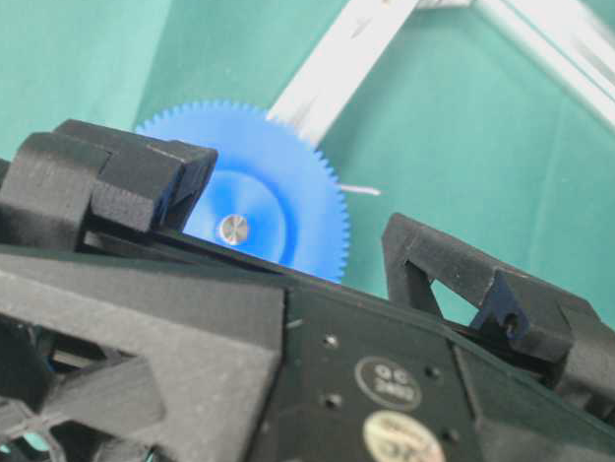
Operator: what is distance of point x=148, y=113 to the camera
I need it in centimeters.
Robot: Looks like 35 cm.
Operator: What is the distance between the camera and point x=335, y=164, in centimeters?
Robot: Roughly 35 cm.
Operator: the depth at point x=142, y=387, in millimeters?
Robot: It's about 95 mm away.
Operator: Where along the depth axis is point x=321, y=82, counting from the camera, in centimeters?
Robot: Close to 33 cm.
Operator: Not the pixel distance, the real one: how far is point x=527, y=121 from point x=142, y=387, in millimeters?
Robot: Close to 310 mm.
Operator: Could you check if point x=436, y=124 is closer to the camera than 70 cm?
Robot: yes
